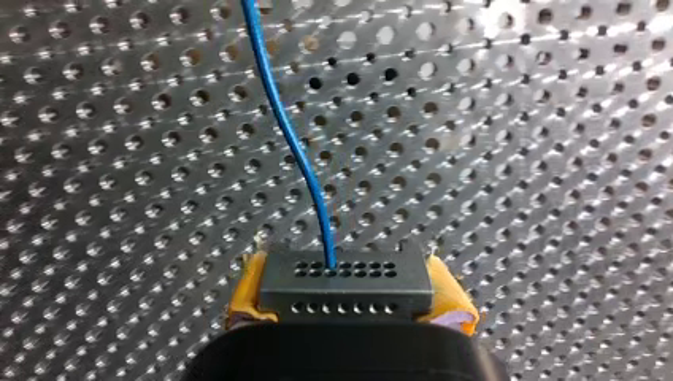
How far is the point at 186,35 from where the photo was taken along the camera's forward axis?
23.9 centimetres

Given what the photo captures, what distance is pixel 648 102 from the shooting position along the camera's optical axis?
0.260m

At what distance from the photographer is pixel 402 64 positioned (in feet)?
0.815

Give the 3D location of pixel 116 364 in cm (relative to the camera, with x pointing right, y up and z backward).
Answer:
(-14.5, -10.5, -31.3)

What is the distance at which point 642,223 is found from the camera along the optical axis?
11.31 inches

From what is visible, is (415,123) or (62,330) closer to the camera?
(415,123)

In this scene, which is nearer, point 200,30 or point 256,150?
point 200,30

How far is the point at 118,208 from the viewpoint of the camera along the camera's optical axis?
274 mm

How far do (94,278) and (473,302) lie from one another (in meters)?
0.234

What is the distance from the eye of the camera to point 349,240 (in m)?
0.286

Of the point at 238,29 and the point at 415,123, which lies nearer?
the point at 238,29

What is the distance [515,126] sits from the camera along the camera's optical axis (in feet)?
0.862

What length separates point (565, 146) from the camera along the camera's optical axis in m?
0.268

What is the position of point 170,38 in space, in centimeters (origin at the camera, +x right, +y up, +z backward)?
(-8.4, 8.3, -24.0)

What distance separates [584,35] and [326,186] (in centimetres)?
15.7

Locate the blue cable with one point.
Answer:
(291, 143)

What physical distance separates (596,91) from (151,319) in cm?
29.1

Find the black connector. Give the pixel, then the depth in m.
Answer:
[345, 281], 0.113 m

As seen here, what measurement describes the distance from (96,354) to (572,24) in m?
0.340
